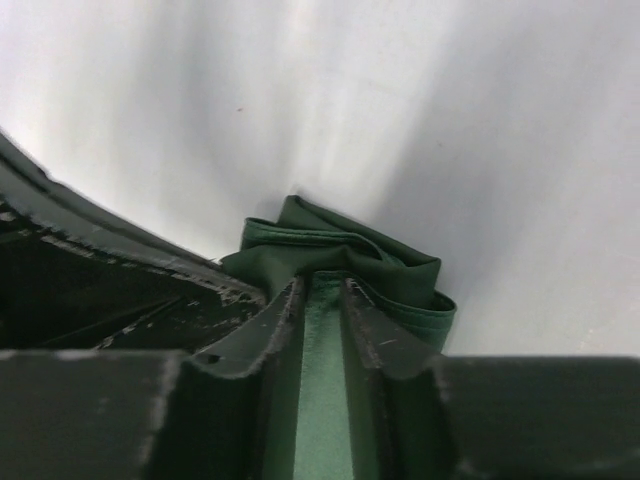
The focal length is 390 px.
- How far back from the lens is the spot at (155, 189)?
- That's 7.8in.
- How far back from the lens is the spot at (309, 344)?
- That's 6.0in.
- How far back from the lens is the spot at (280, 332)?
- That's 3.7in.
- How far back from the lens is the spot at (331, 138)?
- That's 6.1in.
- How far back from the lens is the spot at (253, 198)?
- That's 6.8in.
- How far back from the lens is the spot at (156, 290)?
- That's 4.7in.
